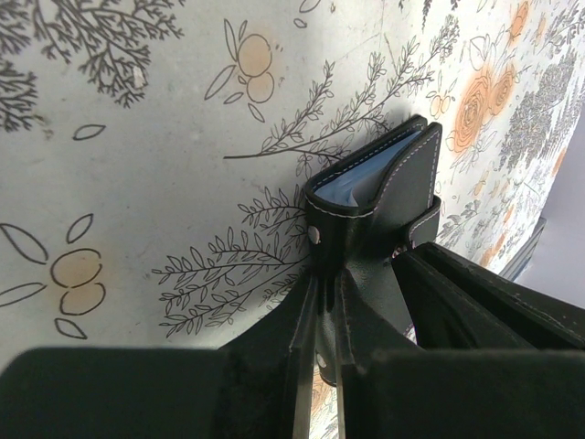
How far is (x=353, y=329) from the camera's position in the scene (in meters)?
0.084

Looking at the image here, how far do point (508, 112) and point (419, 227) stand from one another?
14.5cm

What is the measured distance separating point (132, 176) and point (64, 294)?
0.092ft

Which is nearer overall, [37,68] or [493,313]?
[37,68]

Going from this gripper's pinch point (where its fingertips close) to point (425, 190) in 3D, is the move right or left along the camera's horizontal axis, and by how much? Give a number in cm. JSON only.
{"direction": "right", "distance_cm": 4.3}

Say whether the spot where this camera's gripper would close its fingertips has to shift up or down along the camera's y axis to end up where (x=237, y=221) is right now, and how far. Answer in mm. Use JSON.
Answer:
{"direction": "up", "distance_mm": 20}

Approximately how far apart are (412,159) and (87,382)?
0.416 ft

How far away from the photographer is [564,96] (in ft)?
1.156

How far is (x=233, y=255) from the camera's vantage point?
0.117 m

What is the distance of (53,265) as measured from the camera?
8.2 centimetres

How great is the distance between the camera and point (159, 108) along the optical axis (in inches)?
3.30

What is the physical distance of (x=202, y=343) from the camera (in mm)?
123

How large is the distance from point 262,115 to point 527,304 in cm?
10.0

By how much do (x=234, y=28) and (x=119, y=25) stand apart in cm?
2.5

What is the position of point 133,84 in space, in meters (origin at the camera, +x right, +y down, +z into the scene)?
(-0.030, -0.026, 0.078)

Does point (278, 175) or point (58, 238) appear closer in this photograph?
point (58, 238)

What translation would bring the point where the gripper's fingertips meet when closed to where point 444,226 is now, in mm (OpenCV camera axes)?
(85, -16, 95)

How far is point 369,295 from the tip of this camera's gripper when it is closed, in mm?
24

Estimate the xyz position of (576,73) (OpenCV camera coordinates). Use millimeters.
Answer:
(275, -142, 354)

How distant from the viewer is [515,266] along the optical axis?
0.537 meters

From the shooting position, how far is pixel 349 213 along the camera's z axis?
0.117 metres

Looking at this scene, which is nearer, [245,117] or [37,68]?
[37,68]

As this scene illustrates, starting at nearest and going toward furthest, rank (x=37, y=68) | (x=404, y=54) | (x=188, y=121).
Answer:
(x=37, y=68) → (x=188, y=121) → (x=404, y=54)

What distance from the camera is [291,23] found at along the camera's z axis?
0.322 feet

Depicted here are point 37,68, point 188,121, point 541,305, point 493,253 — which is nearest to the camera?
point 37,68

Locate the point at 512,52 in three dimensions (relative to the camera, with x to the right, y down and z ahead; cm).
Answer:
(12.6, -9.6, 21.3)

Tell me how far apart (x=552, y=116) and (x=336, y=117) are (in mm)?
333
